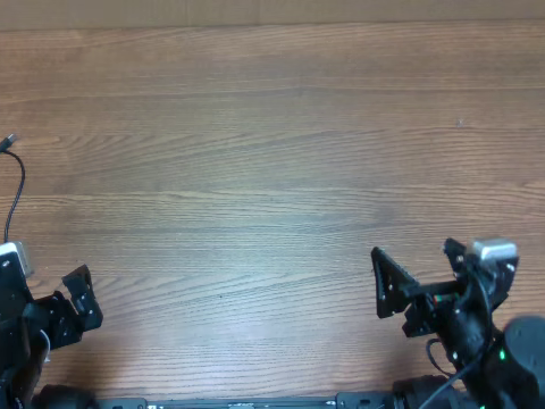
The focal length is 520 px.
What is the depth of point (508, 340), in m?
0.444
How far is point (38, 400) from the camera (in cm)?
68.5
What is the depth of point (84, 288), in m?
0.574
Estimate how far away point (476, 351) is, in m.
0.516
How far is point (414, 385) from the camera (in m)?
0.696
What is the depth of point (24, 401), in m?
0.470
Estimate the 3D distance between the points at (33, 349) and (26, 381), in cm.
3.7
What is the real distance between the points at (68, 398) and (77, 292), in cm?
20.1
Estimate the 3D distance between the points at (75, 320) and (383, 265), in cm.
35.5
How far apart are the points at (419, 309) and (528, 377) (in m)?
0.126
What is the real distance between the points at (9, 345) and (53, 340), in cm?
12.8
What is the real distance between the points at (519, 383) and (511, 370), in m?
0.014
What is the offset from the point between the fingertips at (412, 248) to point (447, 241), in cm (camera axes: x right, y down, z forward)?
4.6, -0.8, 0.7
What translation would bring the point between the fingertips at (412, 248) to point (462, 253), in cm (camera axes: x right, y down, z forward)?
5.4, 0.5, -1.6
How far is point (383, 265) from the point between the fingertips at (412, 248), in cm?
6.2
